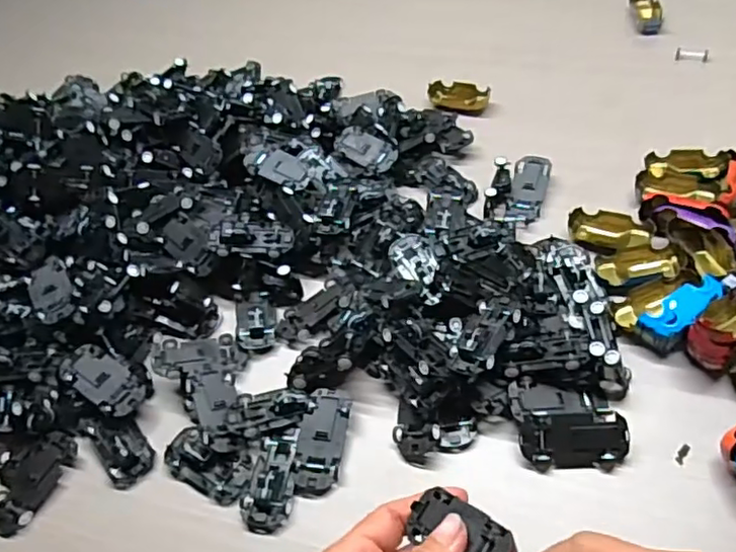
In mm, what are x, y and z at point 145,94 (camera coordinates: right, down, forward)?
(-203, -168, 594)

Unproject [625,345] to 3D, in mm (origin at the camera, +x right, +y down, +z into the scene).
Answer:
(181, 49, 416)

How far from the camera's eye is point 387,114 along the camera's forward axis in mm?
594

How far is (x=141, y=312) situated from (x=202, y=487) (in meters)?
0.160

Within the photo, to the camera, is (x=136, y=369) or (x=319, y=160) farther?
(x=319, y=160)

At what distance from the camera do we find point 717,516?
0.335m

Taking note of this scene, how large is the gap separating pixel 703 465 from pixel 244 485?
0.283 m

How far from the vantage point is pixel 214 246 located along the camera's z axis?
49.2cm

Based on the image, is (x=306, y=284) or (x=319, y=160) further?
(x=319, y=160)

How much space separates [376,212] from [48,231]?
10.56 inches

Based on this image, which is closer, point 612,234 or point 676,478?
point 676,478

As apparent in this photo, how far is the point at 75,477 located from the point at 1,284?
0.168 metres

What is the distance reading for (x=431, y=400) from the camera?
0.390 m

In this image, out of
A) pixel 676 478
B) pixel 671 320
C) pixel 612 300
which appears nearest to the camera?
pixel 676 478

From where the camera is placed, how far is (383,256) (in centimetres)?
48.9

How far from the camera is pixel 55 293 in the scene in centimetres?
50.3

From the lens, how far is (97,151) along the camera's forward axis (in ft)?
1.838

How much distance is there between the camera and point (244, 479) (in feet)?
1.332

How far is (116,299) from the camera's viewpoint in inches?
19.00

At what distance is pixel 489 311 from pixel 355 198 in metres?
0.167

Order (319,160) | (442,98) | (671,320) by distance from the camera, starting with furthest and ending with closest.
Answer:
(442,98), (319,160), (671,320)

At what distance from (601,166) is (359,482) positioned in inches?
12.93

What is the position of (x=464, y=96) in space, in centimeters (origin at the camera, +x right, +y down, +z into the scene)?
(9.9, -18.1, 61.5)
